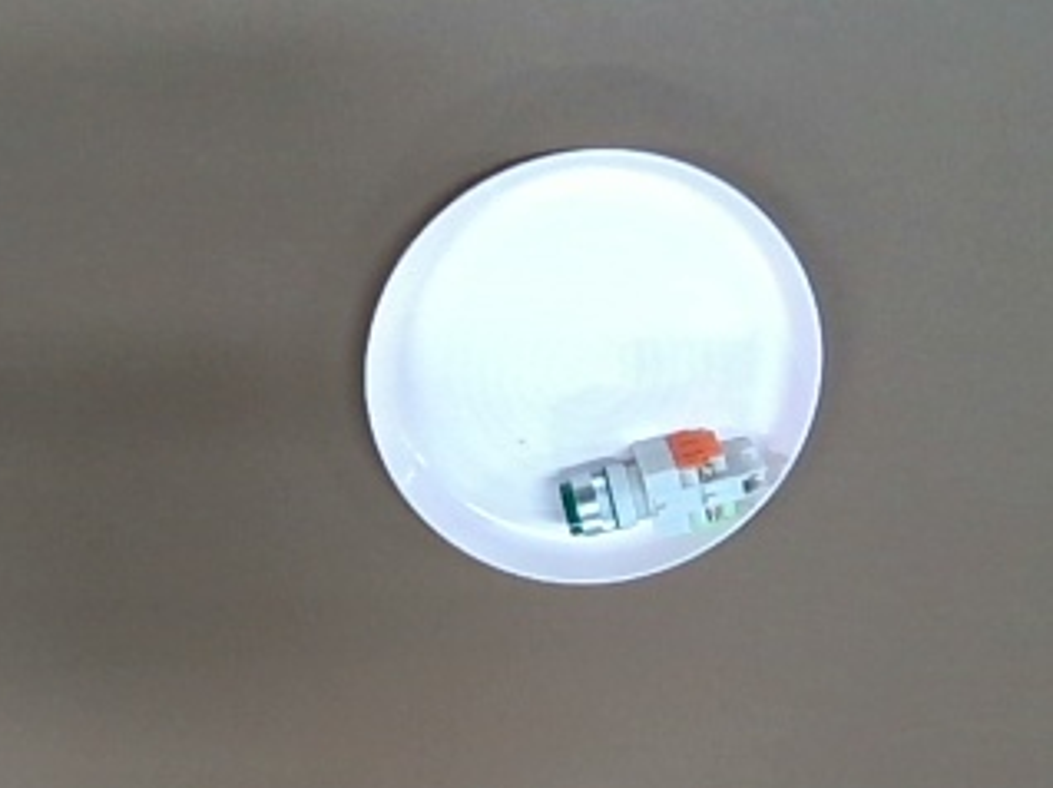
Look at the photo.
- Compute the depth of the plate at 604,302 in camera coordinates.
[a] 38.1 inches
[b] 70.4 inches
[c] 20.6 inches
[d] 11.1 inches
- [c] 20.6 inches
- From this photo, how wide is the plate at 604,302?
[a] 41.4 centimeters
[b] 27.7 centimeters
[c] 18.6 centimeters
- [c] 18.6 centimeters
